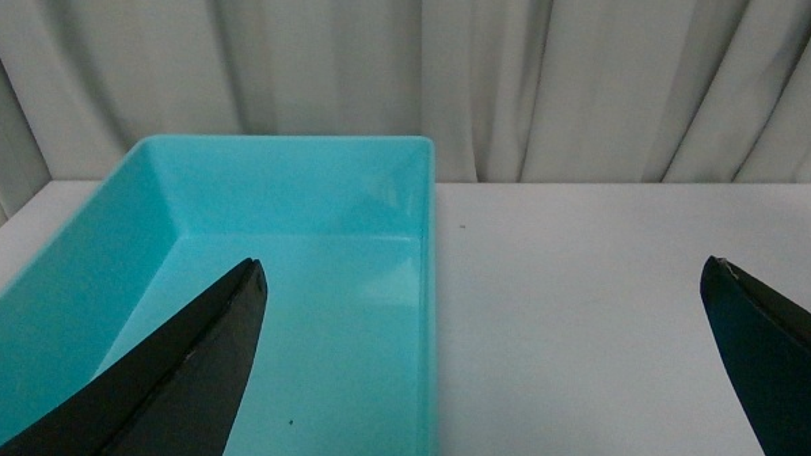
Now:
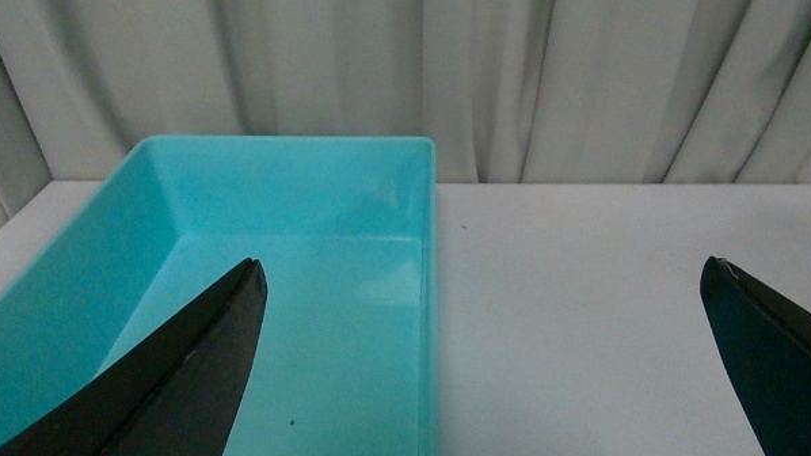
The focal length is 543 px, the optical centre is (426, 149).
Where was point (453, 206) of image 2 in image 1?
[452, 206]
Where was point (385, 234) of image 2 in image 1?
[384, 233]
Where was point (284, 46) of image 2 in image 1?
[282, 46]
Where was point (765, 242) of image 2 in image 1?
[765, 241]
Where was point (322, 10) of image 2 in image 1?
[320, 9]
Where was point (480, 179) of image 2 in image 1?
[479, 179]
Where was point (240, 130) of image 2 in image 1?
[239, 130]
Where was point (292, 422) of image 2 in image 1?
[291, 422]
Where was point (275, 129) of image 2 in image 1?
[274, 129]
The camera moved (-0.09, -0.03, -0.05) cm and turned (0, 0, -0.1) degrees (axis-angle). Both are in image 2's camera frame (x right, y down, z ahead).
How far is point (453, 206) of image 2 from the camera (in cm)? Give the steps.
In image 1: (452, 206)
Lens distortion: small
With the camera's turn undone = (452, 206) rotated by (0, 0, 0.1) degrees = (452, 206)
Parallax in x = 452 - 453 = -1 px, too small to triangulate
Depth ≈ 54.3 cm
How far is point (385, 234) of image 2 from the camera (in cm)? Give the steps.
In image 1: (384, 233)
Lens distortion: small
With the camera's turn undone = (384, 233) rotated by (0, 0, 0.1) degrees = (384, 233)
Parallax in x = 384 - 385 = -1 px, too small to triangulate
Depth ≈ 48.9 cm
